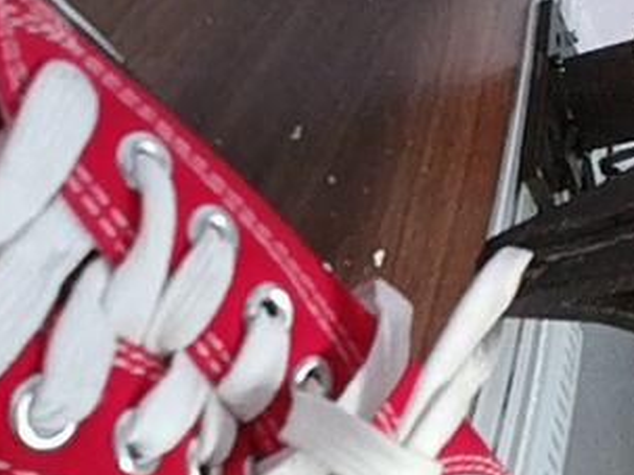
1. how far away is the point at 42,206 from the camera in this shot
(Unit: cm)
That's 8.7 cm.
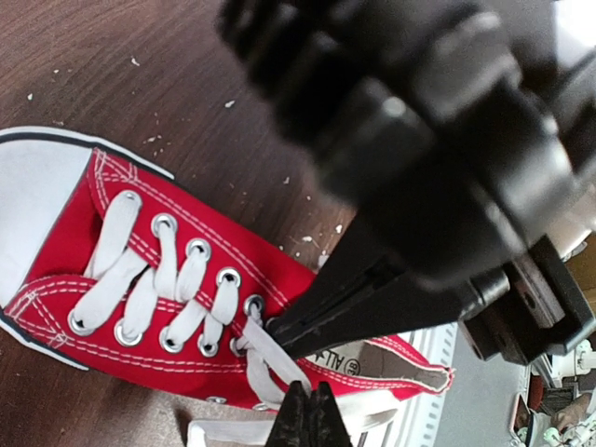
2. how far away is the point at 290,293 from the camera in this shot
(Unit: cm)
That's 13.1 cm.
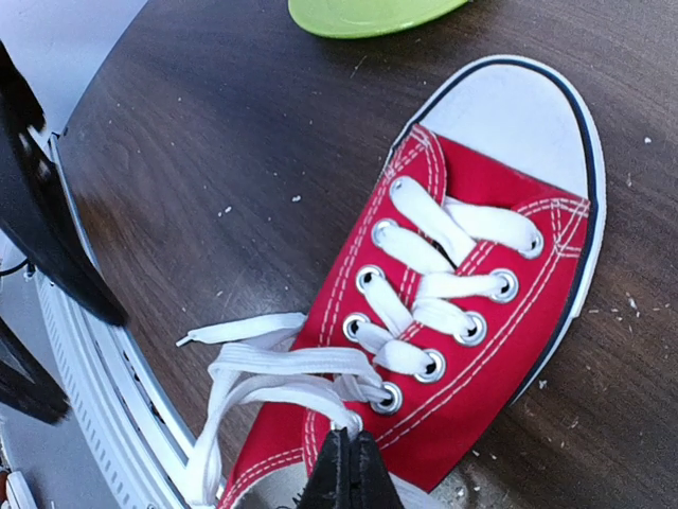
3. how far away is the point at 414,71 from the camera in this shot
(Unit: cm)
That's 17.6 cm.
